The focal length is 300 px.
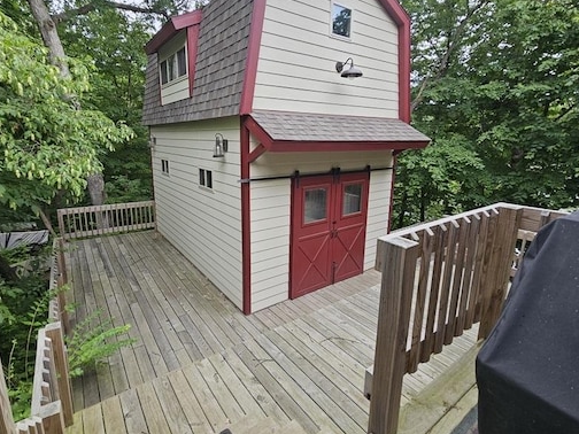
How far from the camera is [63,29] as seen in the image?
26.5 feet

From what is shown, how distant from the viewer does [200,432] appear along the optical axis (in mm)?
2524

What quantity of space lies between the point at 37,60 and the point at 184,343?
3521 mm

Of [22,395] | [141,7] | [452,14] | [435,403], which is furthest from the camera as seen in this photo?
[141,7]

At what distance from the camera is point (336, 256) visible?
5164 millimetres

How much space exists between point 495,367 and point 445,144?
22.4 ft

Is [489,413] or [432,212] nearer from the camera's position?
[489,413]

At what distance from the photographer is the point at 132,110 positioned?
34.2 feet

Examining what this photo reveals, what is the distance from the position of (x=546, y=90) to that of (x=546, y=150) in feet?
4.23

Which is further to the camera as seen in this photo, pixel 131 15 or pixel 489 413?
pixel 131 15

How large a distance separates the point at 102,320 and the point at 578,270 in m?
4.82

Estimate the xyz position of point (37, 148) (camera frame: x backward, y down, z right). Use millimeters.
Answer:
(-2971, -709, -2598)

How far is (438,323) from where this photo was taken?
205 centimetres

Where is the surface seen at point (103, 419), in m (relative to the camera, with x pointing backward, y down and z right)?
(-2.54, 1.65, -1.53)

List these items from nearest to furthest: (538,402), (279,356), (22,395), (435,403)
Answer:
(538,402)
(435,403)
(22,395)
(279,356)

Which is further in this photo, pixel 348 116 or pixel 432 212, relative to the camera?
pixel 432 212

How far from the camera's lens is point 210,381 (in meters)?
3.07

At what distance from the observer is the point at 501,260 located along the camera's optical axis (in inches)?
94.7

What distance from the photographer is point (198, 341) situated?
3744 mm

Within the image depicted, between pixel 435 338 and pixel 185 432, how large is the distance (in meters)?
2.06

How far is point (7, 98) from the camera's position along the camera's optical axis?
2.83 meters

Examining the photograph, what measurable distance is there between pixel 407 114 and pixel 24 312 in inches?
262

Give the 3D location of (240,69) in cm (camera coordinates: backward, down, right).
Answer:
(-370, -187, -62)
